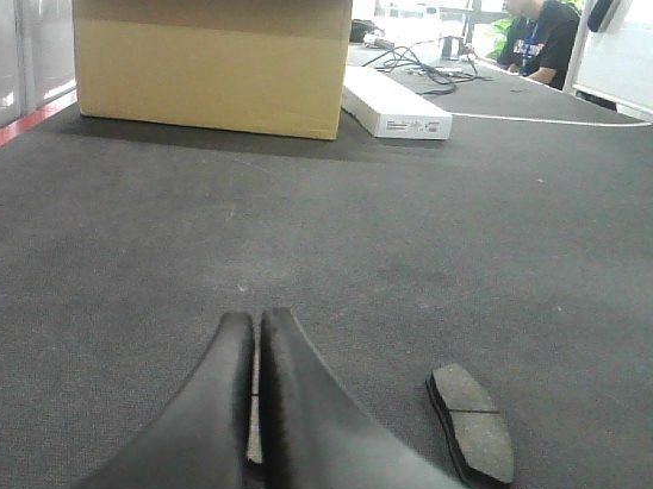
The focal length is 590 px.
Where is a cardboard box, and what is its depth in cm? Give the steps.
Location: (178, 49)
Edge pixels: (75, 39), (345, 65)
Size in pixels = sqrt((345 - 75)^2 + (65 - 39)^2) = 271 px
True size ≈ 45.4 cm
Distance = focal length * true size / size in pixels = 590 * 45.4 / 271 = 98.8 cm
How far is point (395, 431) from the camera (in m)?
0.36
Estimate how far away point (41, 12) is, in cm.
114.3
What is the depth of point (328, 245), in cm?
60.8
